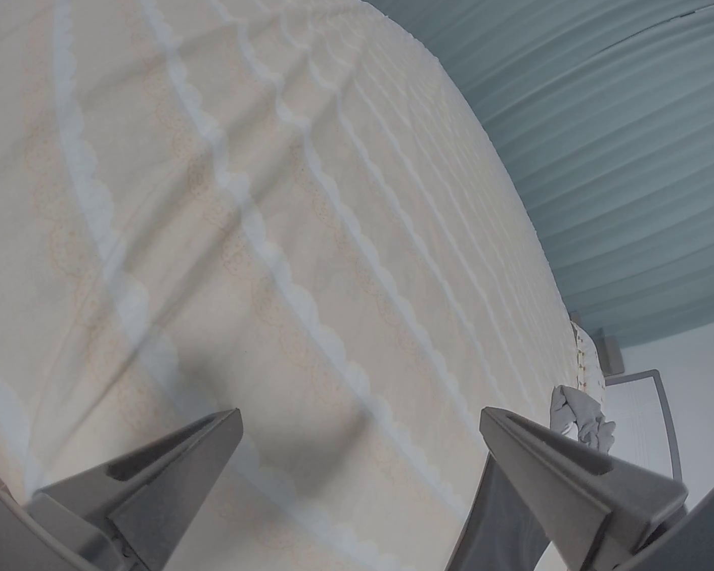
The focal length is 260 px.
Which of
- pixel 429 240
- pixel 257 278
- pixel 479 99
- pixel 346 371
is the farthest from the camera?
pixel 479 99

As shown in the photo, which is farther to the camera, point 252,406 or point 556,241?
point 556,241

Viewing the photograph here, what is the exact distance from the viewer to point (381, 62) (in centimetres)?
37.7

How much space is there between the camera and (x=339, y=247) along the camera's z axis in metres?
0.182

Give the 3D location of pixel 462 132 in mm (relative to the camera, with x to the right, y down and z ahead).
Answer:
(281, -408, 610)

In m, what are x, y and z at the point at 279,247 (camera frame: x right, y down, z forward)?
(-0.045, -0.022, 0.149)

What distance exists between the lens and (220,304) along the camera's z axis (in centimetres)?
11.7

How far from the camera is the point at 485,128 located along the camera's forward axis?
1.234m

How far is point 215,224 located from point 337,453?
141 millimetres

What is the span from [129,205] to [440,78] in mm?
1038

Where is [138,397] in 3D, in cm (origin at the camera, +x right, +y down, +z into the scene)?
(-8.7, 4.4, 8.1)

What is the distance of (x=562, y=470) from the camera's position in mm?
45

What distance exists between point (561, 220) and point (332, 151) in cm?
156.9

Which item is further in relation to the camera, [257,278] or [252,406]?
[257,278]

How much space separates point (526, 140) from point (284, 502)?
65.59 inches

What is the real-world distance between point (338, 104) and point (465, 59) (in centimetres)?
150.6

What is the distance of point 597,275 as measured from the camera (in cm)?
120.8

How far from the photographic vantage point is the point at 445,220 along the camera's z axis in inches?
12.64

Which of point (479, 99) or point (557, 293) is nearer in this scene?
point (557, 293)

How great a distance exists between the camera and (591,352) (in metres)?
0.984

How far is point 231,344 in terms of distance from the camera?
11.5 cm

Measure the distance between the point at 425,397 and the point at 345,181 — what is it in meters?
0.187

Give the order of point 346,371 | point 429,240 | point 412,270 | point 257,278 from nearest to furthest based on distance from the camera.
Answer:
1. point 257,278
2. point 346,371
3. point 412,270
4. point 429,240
